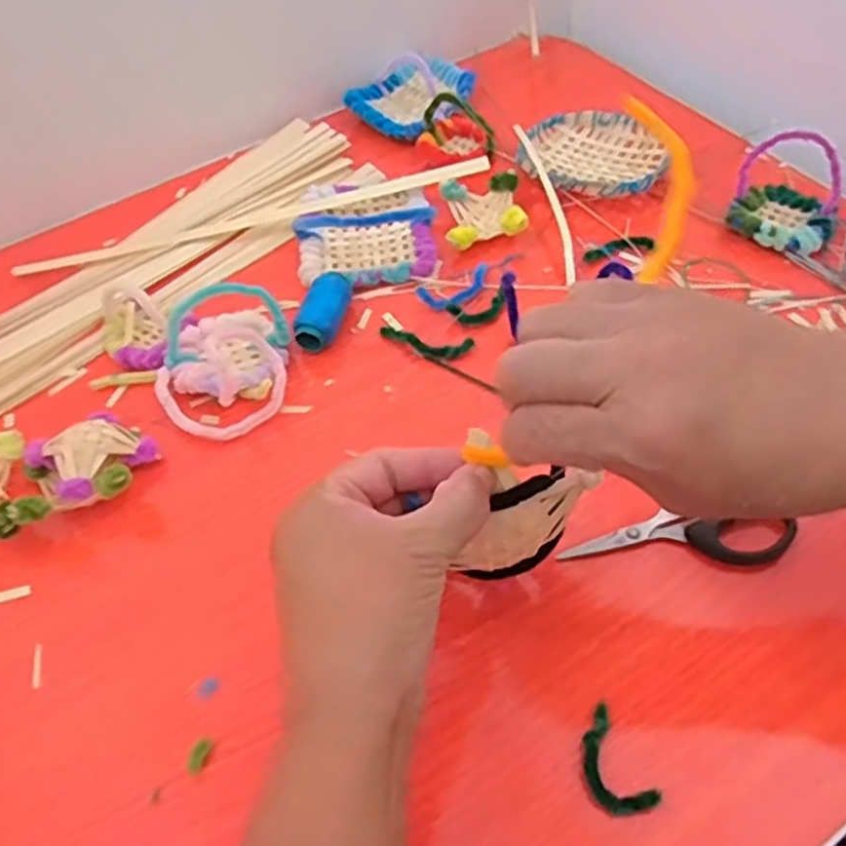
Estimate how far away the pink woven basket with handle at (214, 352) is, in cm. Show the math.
Endpoints: (222, 282), (222, 441)
Actual size: about 9.4 cm
Size in the image = 441 - 282 = 159 px
Focal length: about 760 px
Depth = focal length * actual size / size in the image = 760 * 9.4 / 159 = 44.9 cm
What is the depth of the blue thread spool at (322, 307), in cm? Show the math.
Endpoints: (339, 273), (305, 350)
Actual size: about 5.4 cm
Size in the image = sqrt((339 - 305)^2 + (350 - 273)^2) = 84 px
Depth = focal length * actual size / size in the image = 760 * 5.4 / 84 = 48.9 cm
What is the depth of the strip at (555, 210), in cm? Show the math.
Endpoints: (520, 125), (573, 284)
Actual size: about 11.7 cm
Size in the image = sqrt((573 - 520)^2 + (284 - 125)^2) = 168 px
Depth = focal length * actual size / size in the image = 760 * 11.7 / 168 = 52.9 cm
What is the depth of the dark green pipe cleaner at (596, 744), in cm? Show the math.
Endpoints: (594, 708), (656, 808)
Actual size: about 4.9 cm
Size in the image = sqrt((656 - 594)^2 + (808 - 708)^2) = 118 px
Depth = focal length * actual size / size in the image = 760 * 4.9 / 118 = 31.6 cm
